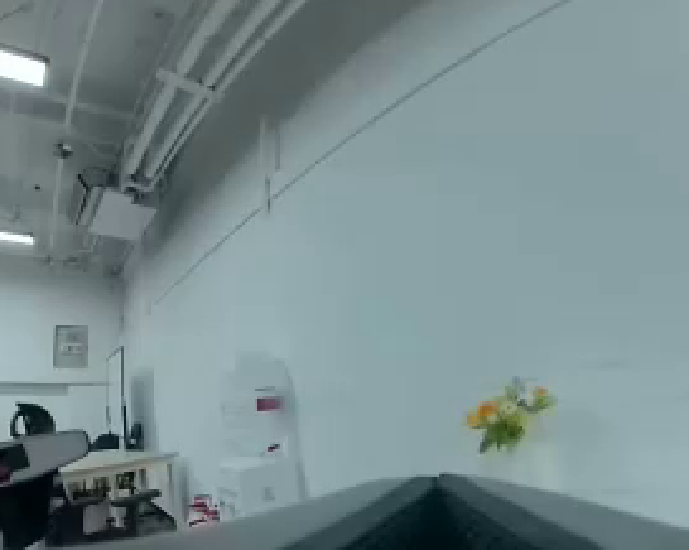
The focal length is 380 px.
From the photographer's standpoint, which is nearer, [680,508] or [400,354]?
[680,508]

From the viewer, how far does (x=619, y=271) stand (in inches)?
28.06

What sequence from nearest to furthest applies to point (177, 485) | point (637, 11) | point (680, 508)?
point (680, 508) < point (637, 11) < point (177, 485)

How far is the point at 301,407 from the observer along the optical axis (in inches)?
62.20

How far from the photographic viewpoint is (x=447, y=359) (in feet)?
3.441

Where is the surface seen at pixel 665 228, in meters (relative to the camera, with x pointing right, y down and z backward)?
(0.686, -0.112, -0.641)

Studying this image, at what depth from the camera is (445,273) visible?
3.593 feet

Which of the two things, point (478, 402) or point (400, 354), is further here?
point (400, 354)

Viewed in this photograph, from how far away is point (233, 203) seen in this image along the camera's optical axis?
2.343 m

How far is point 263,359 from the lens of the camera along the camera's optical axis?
5.514 ft

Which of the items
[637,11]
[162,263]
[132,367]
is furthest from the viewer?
[132,367]

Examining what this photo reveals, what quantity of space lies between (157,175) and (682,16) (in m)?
2.941

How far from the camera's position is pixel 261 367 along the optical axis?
165.2cm

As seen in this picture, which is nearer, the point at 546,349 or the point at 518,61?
the point at 546,349

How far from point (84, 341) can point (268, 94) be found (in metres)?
3.959

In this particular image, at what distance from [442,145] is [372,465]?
3.617 feet

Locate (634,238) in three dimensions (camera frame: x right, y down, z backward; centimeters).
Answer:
(64.0, -9.0, -69.2)

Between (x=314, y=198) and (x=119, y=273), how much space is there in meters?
4.329

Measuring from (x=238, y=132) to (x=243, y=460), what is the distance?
1957 mm

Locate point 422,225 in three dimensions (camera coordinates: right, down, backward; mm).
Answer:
(243, -158, -1186)

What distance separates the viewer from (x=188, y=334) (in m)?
2.725

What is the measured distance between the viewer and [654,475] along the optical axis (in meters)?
0.581

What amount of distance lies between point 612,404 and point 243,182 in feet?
7.092
